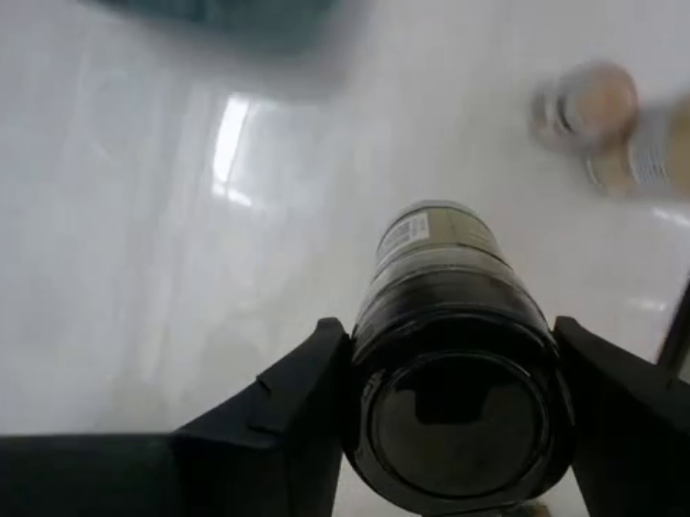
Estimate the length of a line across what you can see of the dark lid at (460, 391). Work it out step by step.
Physical size ≈ 3.6 cm
Edge pixels: (346, 409), (560, 376)
Apparent size = sqrt((560 - 346)^2 + (409 - 376)^2) = 217 px
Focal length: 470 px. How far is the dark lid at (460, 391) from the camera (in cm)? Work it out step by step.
Distance = focal length * physical size / apparent size = 470 * 3.6 / 217 = 7.8 cm
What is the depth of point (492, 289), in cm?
8.7
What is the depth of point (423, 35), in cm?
27.8
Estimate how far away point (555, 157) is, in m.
0.30
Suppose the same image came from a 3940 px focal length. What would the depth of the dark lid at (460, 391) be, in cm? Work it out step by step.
Distance = focal length * physical size / apparent size = 3940 * 3.6 / 217 = 65.4 cm
